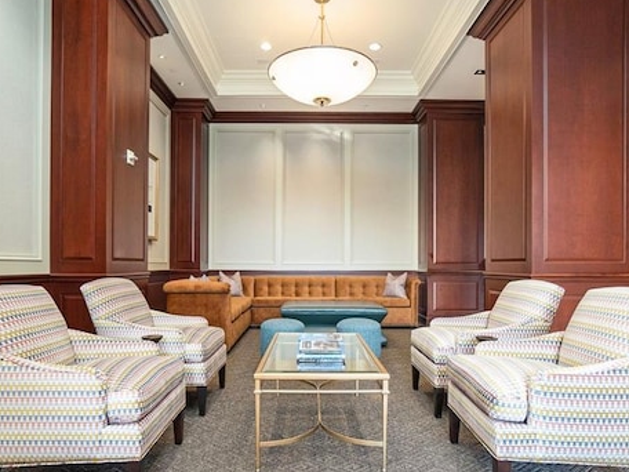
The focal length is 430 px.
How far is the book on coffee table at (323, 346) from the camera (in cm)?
246.3
